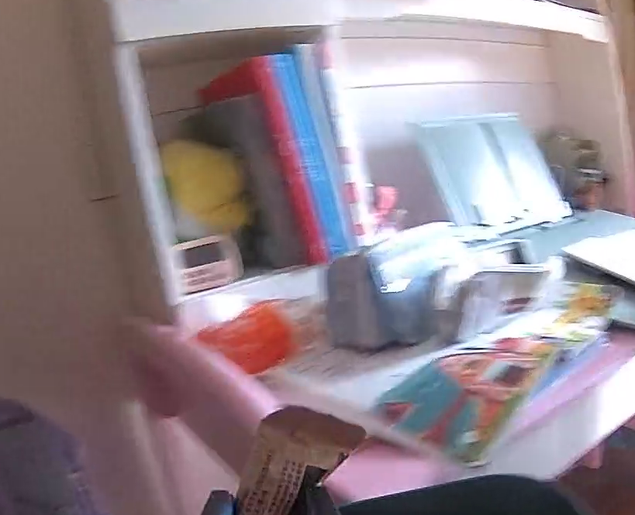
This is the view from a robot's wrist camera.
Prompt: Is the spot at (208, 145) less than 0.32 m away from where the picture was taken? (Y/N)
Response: N

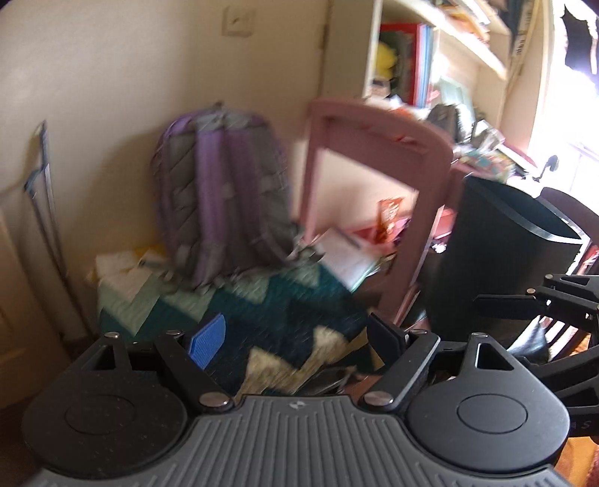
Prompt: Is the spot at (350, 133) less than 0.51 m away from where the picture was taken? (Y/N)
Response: N

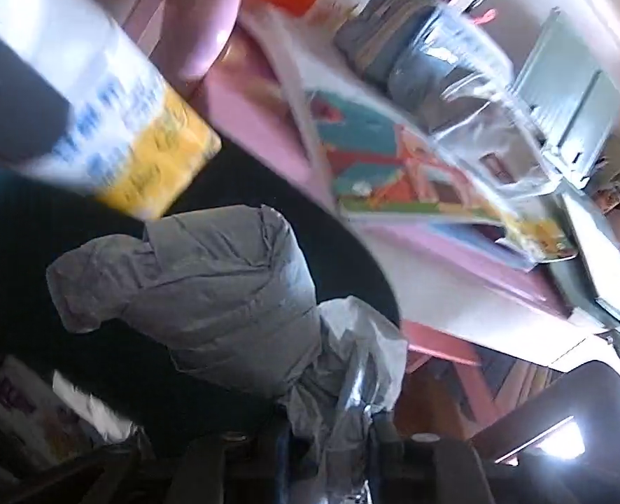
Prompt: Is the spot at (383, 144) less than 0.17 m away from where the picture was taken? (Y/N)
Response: N

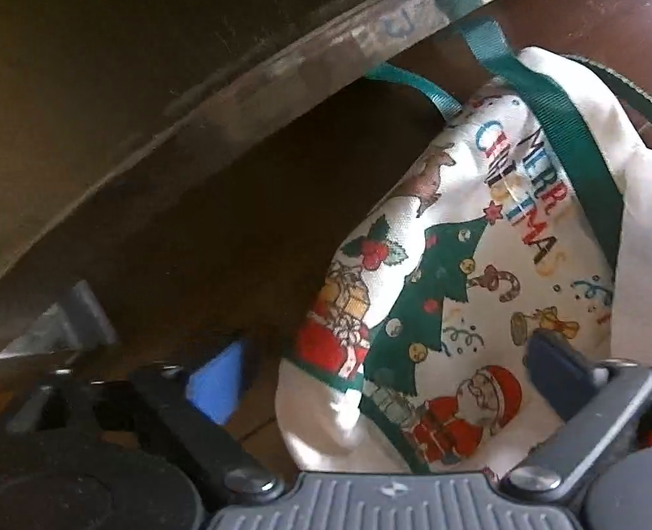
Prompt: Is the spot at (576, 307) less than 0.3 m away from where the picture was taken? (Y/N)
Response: Y

